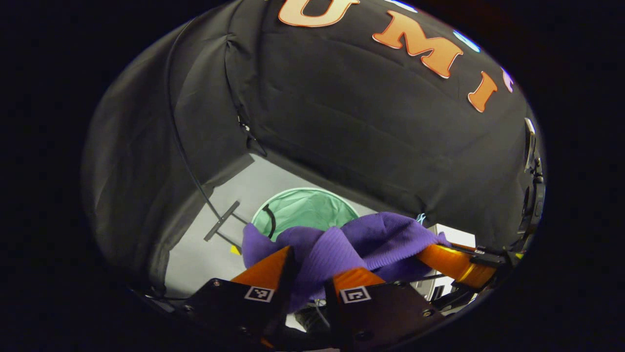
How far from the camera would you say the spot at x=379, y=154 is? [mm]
Estimated at 707 mm.

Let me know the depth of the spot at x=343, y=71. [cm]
The spot at x=343, y=71 sits about 44.1 cm away.

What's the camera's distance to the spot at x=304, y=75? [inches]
Depth: 19.6 in.

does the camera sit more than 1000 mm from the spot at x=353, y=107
no

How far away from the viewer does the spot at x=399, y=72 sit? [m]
0.366 m, roughly.

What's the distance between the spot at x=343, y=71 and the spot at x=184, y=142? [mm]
Somewhere around 766 mm.

